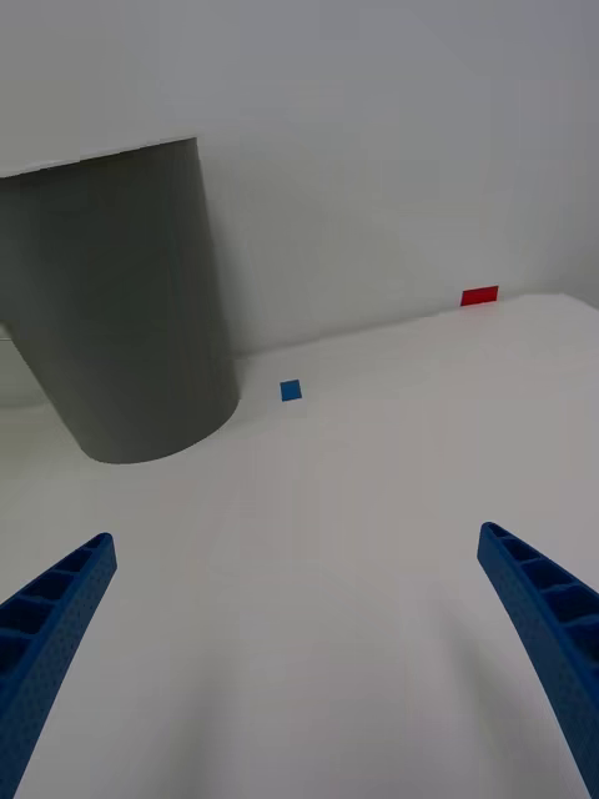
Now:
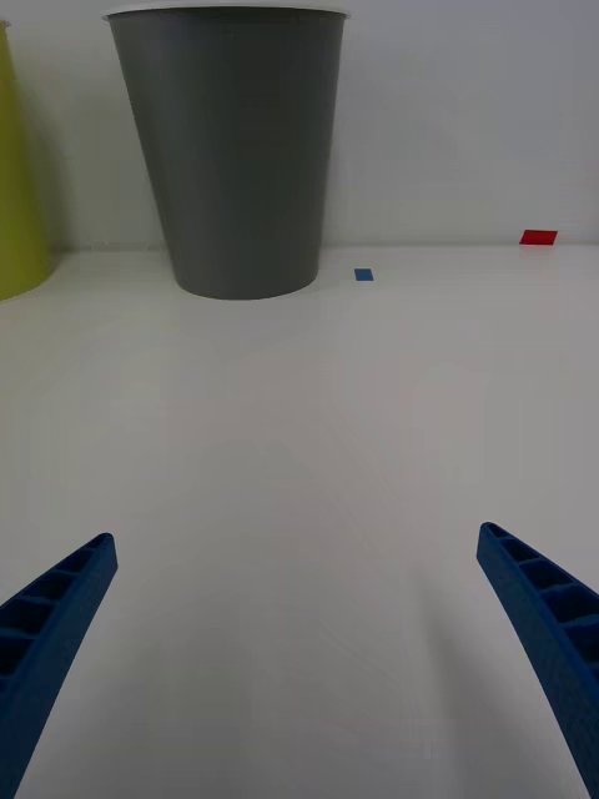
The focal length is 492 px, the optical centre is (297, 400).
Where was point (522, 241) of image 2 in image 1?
[462, 303]
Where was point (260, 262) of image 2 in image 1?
[163, 415]
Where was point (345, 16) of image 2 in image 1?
[195, 138]
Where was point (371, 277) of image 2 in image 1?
[299, 393]
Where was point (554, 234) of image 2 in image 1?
[495, 289]
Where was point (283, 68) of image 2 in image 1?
[129, 214]
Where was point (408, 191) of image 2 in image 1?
[326, 279]
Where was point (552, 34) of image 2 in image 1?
[435, 99]
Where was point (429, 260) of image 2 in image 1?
[364, 350]
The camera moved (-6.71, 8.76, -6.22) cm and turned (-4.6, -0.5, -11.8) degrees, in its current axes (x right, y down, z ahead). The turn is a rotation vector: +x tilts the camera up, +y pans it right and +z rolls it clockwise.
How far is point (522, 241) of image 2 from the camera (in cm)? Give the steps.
In image 1: (462, 303)
Lens distortion: small
With the camera's turn undone = (462, 303) rotated by (4.6, 0.5, 11.8) degrees = (490, 298)
Parallax in y = 298 - 241 = 57 px
Pixels from centre = 298 - 400 = -102 px
Depth = (focal length * move down - pixels from centre * move ahead) / parallax = (492 * 8.76 - (-102) * (-6.22)) / 57 = (4309.92 - 634.44) / 57 = 3675.48 / 57 = 64.5 cm
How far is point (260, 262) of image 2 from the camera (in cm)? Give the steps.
In image 1: (163, 415)
Lens distortion: small
With the camera's turn undone = (163, 415) rotated by (4.6, 0.5, 11.8) degrees = (171, 348)
Parallax in x = 171 - 260 = -89 px
Pixels from centre = 171 - 297 = -126 px
Depth = (focal length * move right - pixels from centre * move ahead) / parallax = (492 * (-6.71) - (-126) * (-6.22)) / (-89) = (-3301.32 - 783.72) / (-89) = -4085.04 / (-89) = 45.9 cm
